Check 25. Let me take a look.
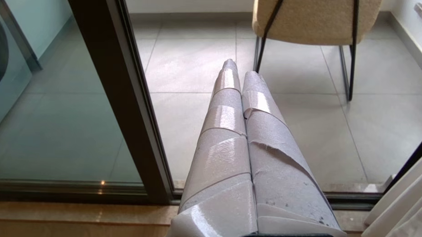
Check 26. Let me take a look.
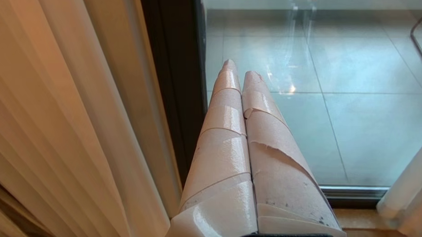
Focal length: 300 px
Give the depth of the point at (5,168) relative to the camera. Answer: Roughly 0.64 m
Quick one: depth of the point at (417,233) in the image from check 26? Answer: Roughly 1.08 m
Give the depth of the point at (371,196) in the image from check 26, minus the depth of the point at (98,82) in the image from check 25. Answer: 0.39 m
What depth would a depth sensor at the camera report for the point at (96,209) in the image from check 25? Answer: Roughly 1.28 m
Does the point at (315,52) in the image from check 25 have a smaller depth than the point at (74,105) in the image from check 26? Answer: No
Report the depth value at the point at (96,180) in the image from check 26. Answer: Roughly 0.65 m
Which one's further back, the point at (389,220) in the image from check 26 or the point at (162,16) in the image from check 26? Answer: The point at (389,220) in the image from check 26
